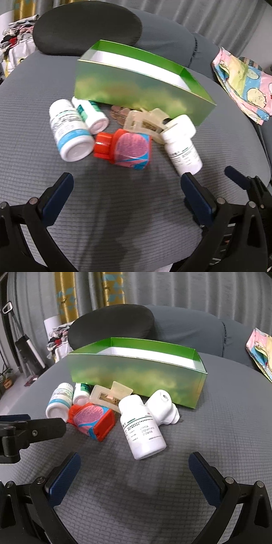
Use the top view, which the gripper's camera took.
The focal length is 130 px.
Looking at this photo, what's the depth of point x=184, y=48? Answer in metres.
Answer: 0.519
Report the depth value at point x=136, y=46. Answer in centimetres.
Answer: 48.5
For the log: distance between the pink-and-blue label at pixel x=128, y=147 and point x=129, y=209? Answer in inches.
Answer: 3.6
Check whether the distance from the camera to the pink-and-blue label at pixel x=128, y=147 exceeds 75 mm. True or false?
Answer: True
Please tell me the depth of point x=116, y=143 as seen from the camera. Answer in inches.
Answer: 7.1
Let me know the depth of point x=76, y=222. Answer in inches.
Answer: 5.1
